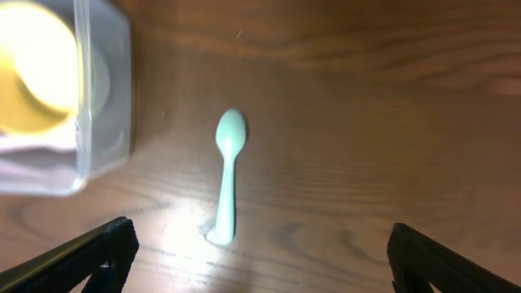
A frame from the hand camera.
Could you say whether the container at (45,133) or the teal spoon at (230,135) is closer to the end effector tips?
[A] the teal spoon
[B] the container
-> [A] the teal spoon
